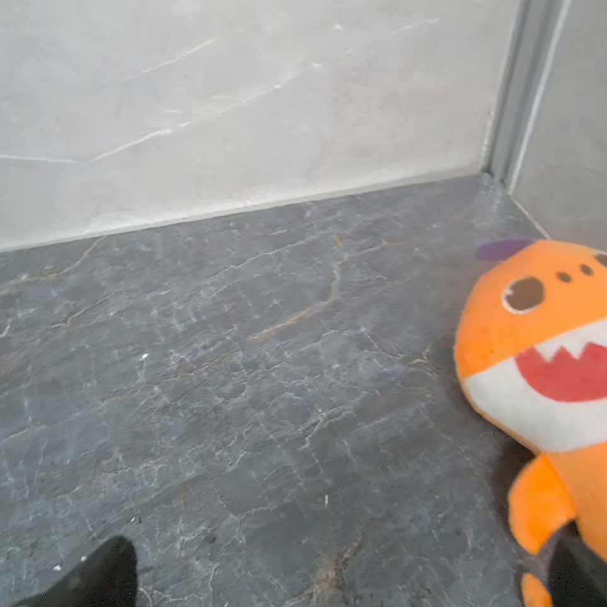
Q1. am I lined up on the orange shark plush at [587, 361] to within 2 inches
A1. No

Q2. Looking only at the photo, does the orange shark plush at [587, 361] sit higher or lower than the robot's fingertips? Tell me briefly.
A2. In the photo, the orange shark plush at [587, 361] appears higher than the robot's fingertips.

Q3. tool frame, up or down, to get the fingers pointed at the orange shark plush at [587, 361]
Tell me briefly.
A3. It's down.

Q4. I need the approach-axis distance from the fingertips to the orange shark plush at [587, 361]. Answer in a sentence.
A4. The axial distance from the jaws to the orange shark plush at [587, 361] is 4.6 inches.

